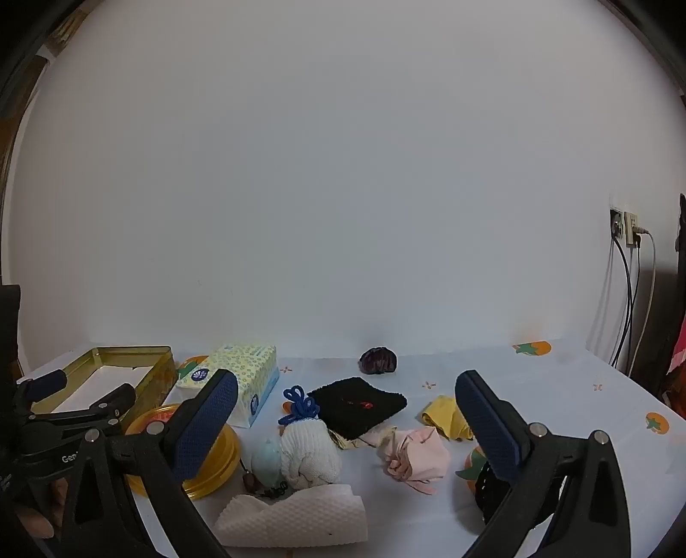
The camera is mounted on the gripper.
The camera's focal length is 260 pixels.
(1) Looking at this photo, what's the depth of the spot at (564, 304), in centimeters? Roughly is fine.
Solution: Its depth is about 44 cm.
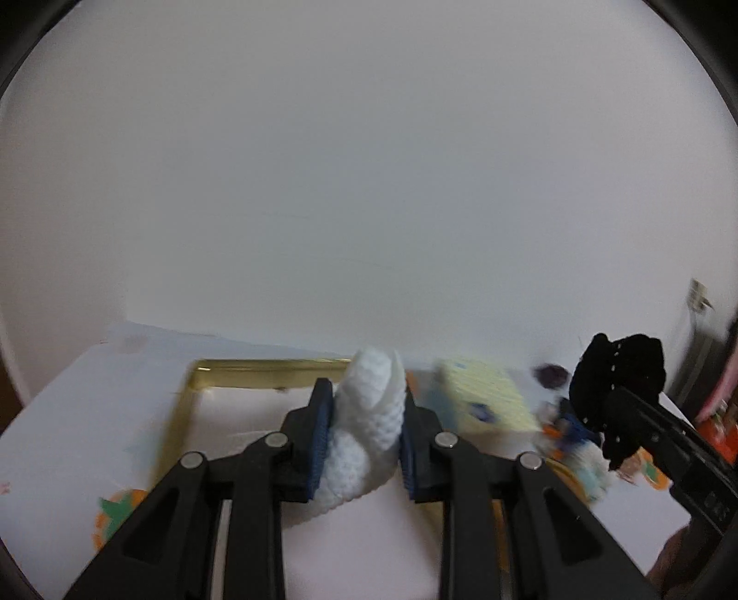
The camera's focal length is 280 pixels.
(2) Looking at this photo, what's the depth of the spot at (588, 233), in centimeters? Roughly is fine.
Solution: Its depth is about 33 cm.
